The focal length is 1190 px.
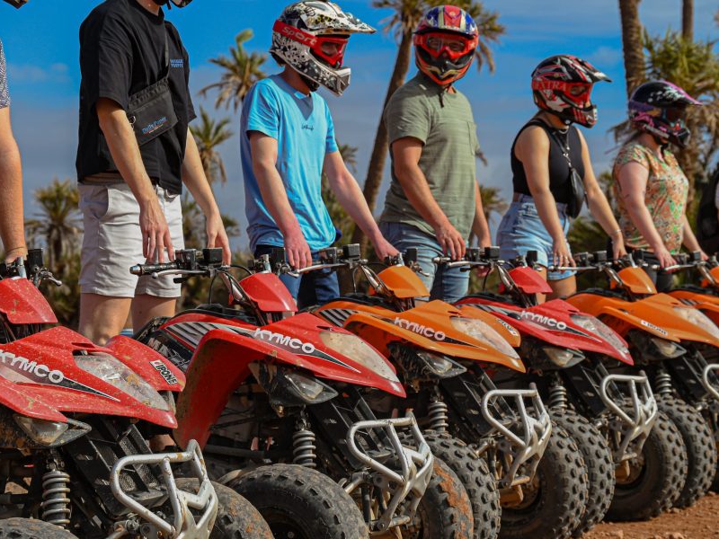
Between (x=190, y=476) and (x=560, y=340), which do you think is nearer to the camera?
(x=190, y=476)

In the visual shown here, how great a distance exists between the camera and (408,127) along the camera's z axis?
644cm

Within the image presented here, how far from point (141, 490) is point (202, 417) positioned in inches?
42.5

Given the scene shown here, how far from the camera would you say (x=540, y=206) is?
6.95 m

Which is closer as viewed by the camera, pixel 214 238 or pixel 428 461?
pixel 428 461

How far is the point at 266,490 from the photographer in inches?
151

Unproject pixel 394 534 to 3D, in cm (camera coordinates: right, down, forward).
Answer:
(12, 92, 411)

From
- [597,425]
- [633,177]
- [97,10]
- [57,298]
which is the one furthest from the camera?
[57,298]

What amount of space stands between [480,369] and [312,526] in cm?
156

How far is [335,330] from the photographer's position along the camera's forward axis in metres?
4.33

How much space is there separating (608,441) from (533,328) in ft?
2.42

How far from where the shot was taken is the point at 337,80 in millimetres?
5727

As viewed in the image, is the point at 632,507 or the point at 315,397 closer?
the point at 315,397

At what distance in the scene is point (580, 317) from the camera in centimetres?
586

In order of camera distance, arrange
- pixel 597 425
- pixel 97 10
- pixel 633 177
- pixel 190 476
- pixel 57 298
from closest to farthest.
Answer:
pixel 190 476, pixel 97 10, pixel 597 425, pixel 633 177, pixel 57 298

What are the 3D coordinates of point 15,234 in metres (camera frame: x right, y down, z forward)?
(-1.22, -0.12, 4.20)

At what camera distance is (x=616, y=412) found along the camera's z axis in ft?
18.7

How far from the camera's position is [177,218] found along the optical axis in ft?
16.6

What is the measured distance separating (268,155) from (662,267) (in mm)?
3267

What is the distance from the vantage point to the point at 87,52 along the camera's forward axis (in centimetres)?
479

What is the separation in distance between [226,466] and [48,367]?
1.20m

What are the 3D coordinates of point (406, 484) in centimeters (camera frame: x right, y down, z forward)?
(16, 73, 400)

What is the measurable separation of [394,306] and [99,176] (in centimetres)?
139
